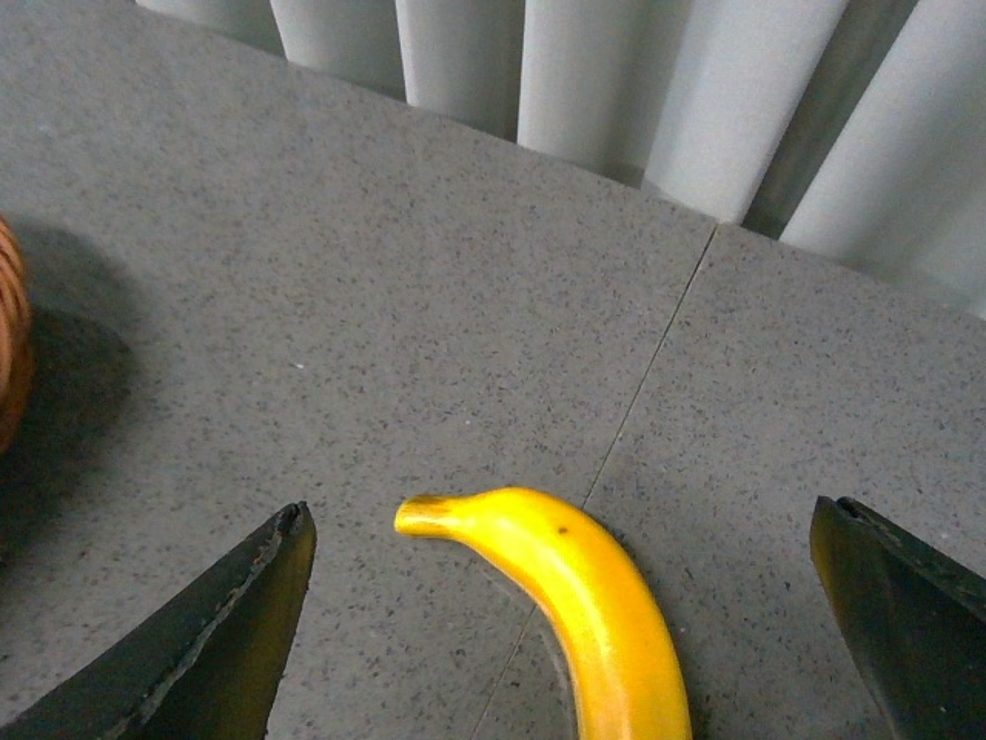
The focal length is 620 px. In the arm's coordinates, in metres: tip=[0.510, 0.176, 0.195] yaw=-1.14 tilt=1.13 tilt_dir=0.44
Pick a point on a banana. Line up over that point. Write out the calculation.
Banana: at (543, 540)
Where the gripper would land: (517, 677)
Error right in the image ≈ 0.009 m
Error up in the image ≈ 0.041 m
Image right, in the arm's axes = (cos(yaw), sin(yaw)) = (cos(-1.14), sin(-1.14)) = (0.418, -0.909)
Image up, in the arm's axes = (-sin(yaw), cos(yaw)) = (0.909, 0.418)
Move = error right * image right + error up * image up = 0.009 * (0.418, -0.909) + 0.041 * (0.909, 0.418) = (0.041, 0.009) m
New position = tip + move = (0.510, 0.176) + (0.041, 0.009) = (0.551, 0.185) m
Length of the move = sqrt(0.041^2 + 0.009^2) = 0.042 m
Already lined up (within 0.02 m)? 0.042 >= 0.02, so no
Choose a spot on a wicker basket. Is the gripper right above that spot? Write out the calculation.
Wicker basket: at (16, 312)
Where the gripper would land: (517, 677)
Error right in the image ≈ -0.204 m
Error up in the image ≈ 0.121 m
Image right, in the arm's axes = (cos(yaw), sin(yaw)) = (cos(-1.14), sin(-1.14)) = (0.418, -0.909)
Image up, in the arm's axes = (-sin(yaw), cos(yaw)) = (0.909, 0.418)
Move = error right * image right + error up * image up = -0.204 * (0.418, -0.909) + 0.121 * (0.909, 0.418) = (0.025, 0.236) m
New position = tip + move = (0.510, 0.176) + (0.025, 0.236) = (0.535, 0.412) m
Length of the move = sqrt(0.025^2 + 0.236^2) = 0.237 m
Lined up (within 0.02 m)? 0.237 >= 0.02, so no
